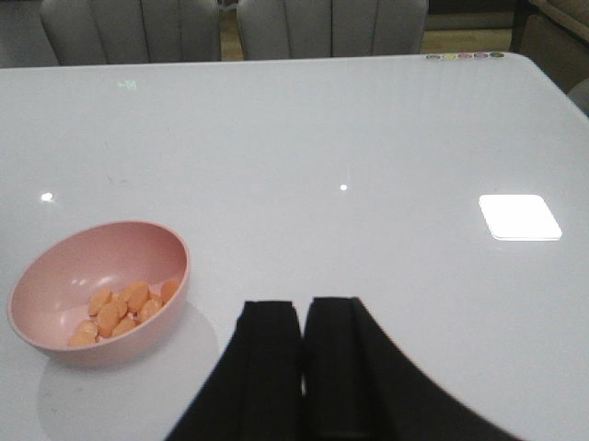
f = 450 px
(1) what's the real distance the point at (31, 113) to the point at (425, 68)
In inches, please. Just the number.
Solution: 25.7
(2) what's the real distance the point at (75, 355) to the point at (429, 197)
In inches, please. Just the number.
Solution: 14.8
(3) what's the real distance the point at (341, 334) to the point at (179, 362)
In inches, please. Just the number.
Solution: 11.4
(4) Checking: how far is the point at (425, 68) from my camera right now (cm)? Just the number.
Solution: 78.4
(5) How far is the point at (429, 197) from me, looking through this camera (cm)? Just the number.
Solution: 50.6
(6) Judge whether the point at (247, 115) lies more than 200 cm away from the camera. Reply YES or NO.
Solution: NO
